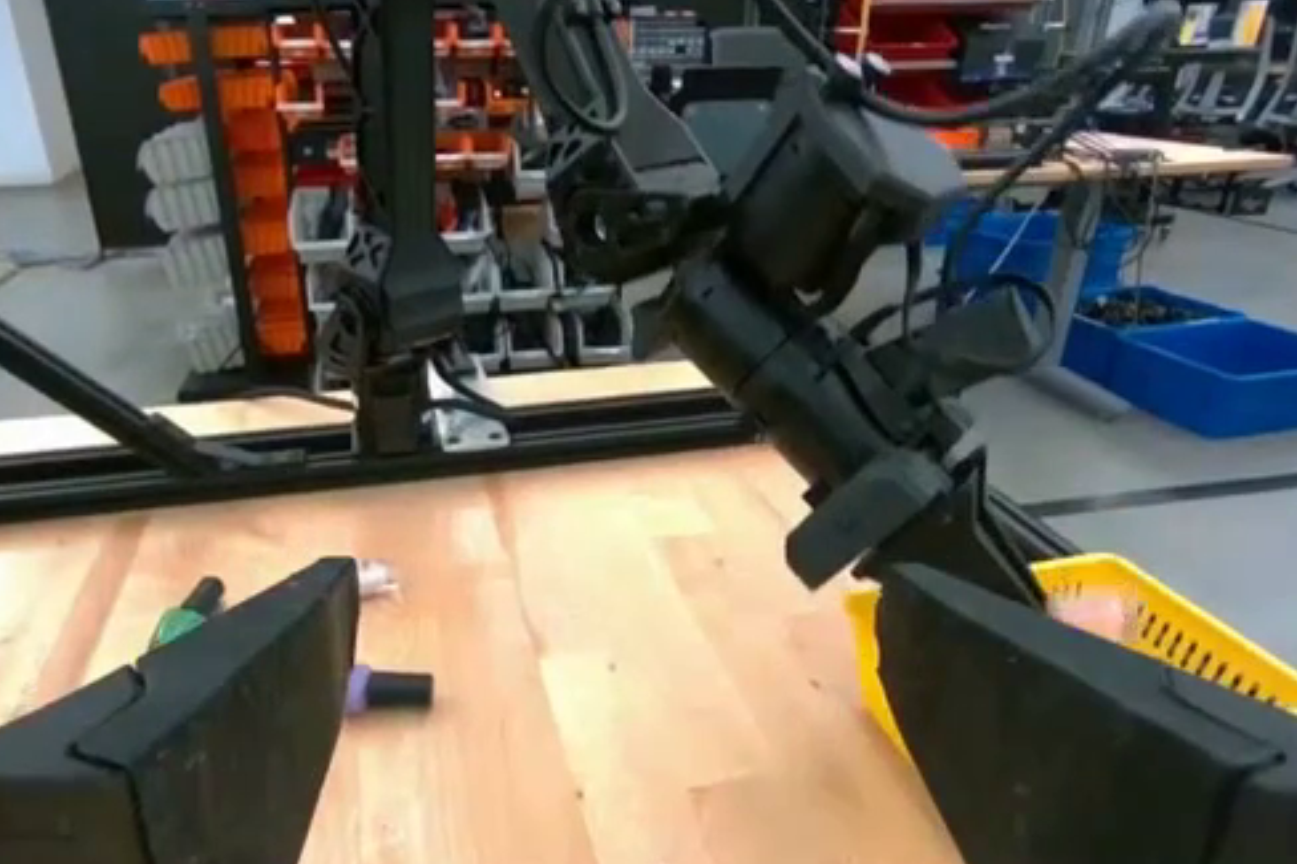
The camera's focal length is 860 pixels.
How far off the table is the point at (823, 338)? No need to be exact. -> Roughly 7 inches
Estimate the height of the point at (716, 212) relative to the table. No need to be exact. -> Roughly 9 inches
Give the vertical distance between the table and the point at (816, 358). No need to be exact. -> Roughly 7 inches
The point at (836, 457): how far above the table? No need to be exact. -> Roughly 5 inches
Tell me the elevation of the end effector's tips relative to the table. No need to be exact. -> Roughly 10 inches
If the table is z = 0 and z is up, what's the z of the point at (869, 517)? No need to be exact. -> Roughly 6 inches
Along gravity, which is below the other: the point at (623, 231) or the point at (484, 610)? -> The point at (484, 610)
